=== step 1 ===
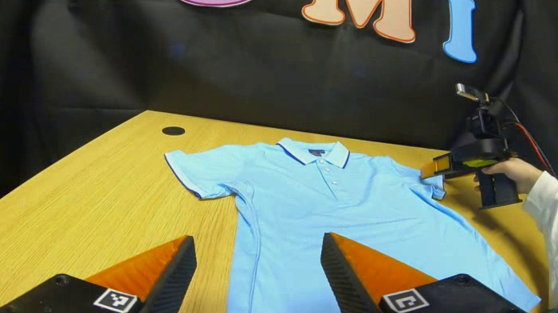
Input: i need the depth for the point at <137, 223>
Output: approx. 26.3 centimetres
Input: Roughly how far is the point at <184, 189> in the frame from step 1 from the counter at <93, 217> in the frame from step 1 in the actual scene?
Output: approx. 14.1 centimetres
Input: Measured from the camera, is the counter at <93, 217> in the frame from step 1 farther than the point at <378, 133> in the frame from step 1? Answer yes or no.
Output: no
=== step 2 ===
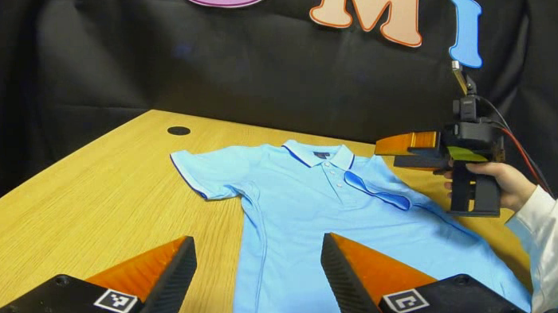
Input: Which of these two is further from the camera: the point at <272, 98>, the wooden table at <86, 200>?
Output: the point at <272, 98>
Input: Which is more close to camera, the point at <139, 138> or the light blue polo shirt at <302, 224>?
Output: the light blue polo shirt at <302, 224>
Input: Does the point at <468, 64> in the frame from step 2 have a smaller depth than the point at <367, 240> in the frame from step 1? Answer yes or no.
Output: no
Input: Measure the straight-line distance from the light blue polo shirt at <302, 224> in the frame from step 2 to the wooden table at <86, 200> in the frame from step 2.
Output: approx. 28.7 centimetres
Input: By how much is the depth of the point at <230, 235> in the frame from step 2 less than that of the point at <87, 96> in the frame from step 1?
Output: 24.9 centimetres
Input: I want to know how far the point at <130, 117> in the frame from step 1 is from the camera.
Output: approx. 59.9 centimetres
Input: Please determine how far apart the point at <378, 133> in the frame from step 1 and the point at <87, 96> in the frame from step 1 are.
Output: approx. 82.9 centimetres
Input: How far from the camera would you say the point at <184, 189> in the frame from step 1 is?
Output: approx. 34.9 centimetres
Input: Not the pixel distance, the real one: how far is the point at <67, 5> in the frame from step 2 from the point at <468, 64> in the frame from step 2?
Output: approx. 122.3 centimetres
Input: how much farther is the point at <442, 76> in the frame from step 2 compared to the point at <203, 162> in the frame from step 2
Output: approx. 19.2 centimetres
